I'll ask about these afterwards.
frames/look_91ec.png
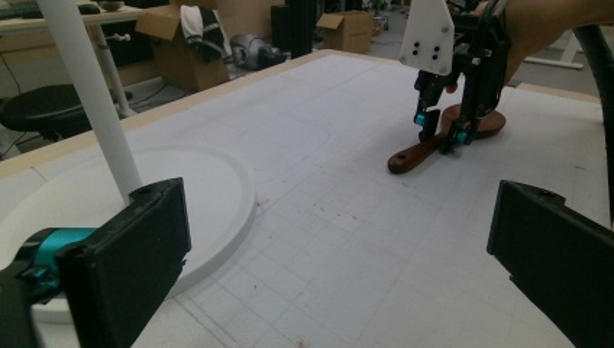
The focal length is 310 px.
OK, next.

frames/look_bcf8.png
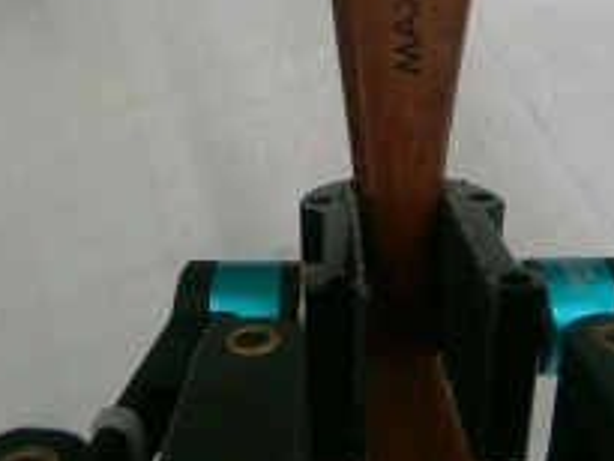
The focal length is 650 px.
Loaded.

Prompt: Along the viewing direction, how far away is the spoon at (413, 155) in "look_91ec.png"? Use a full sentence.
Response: The spoon at (413, 155) in "look_91ec.png" sits 0.343 meters from the camera.

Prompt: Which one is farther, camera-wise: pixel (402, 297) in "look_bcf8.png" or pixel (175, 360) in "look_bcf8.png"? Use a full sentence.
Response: In terms of distance to the camera, between pixel (402, 297) in "look_bcf8.png" and pixel (175, 360) in "look_bcf8.png" the larger belongs to pixel (402, 297) in "look_bcf8.png".

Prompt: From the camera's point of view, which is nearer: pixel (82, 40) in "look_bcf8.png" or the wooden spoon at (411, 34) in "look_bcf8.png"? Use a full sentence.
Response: Comparing pixel (82, 40) in "look_bcf8.png" and the wooden spoon at (411, 34) in "look_bcf8.png", the smaller distance from the camera belongs to the wooden spoon at (411, 34) in "look_bcf8.png".

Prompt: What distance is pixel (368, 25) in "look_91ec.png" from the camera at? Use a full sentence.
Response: The camera is separated from pixel (368, 25) in "look_91ec.png" by 3.201 meters.

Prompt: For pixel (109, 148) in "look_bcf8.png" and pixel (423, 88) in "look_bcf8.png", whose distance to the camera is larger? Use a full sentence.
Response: Between pixel (109, 148) in "look_bcf8.png" and pixel (423, 88) in "look_bcf8.png", the more distant from the lens is pixel (109, 148) in "look_bcf8.png".

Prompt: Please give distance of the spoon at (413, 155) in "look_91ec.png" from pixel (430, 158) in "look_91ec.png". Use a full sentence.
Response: The segment joining the spoon at (413, 155) in "look_91ec.png" and pixel (430, 158) in "look_91ec.png" has a length of 0.043 meters.

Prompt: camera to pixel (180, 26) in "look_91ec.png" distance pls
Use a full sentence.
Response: The distance between the lens and pixel (180, 26) in "look_91ec.png" is 2.094 meters.

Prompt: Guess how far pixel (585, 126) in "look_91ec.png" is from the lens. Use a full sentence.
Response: The z-distance from the camera to pixel (585, 126) in "look_91ec.png" is 0.456 meters.

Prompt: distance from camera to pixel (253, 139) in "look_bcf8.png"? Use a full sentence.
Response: The distance from the camera to pixel (253, 139) in "look_bcf8.png" is 0.258 meters.

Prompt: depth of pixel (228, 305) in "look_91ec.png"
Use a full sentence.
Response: The distance from the camera to pixel (228, 305) in "look_91ec.png" is 0.203 meters.

